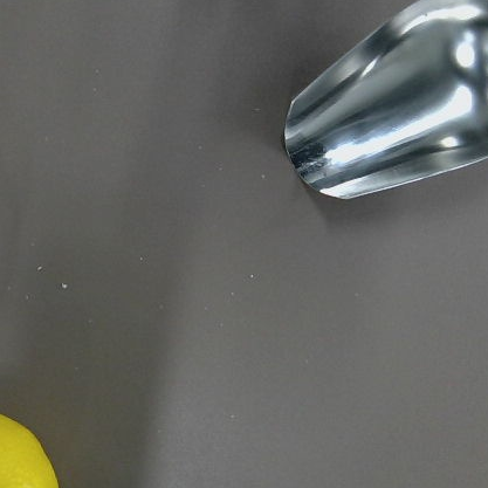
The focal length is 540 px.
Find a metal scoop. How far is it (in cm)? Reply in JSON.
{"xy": [449, 82], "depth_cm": 31.2}
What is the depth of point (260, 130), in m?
0.343
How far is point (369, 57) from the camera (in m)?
0.321
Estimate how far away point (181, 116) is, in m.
0.345
